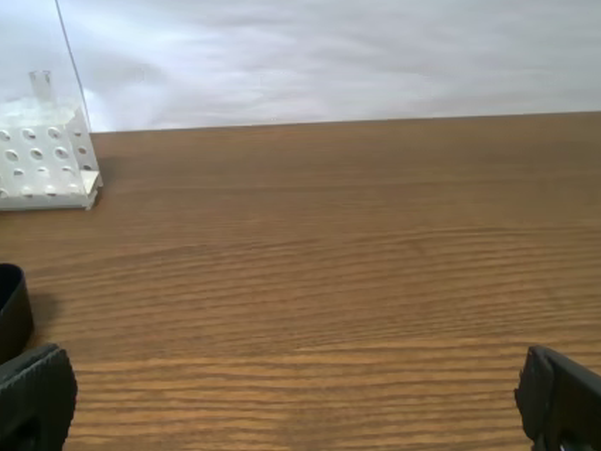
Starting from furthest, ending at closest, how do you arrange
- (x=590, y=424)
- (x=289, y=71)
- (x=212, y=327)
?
1. (x=289, y=71)
2. (x=212, y=327)
3. (x=590, y=424)

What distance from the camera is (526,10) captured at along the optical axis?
558 millimetres

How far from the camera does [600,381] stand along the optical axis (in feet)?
0.268

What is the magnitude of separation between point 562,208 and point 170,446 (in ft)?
1.303

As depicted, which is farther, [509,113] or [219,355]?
[509,113]

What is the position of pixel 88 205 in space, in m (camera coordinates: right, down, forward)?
(-0.206, -0.019, 0.448)

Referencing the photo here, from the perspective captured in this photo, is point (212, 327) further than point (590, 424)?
Yes

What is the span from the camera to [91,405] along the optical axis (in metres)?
0.272

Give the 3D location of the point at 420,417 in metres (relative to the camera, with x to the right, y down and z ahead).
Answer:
(0.069, 0.110, 0.264)

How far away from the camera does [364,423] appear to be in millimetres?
261

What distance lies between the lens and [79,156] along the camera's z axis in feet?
1.401

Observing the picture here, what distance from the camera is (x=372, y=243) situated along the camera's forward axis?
0.399m

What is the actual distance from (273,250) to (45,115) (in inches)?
9.33

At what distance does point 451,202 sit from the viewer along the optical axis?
453 millimetres

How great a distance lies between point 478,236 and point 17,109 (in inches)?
16.86

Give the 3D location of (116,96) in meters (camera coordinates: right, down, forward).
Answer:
(-0.229, -0.161, 0.576)

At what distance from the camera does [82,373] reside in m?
0.290

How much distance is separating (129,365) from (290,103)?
40.6 cm

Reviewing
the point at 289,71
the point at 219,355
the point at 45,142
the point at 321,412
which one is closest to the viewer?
the point at 321,412

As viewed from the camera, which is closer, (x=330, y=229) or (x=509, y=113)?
(x=330, y=229)

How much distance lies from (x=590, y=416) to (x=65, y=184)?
45.2 centimetres

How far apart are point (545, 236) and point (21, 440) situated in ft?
1.372

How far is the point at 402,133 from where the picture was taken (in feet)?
1.922
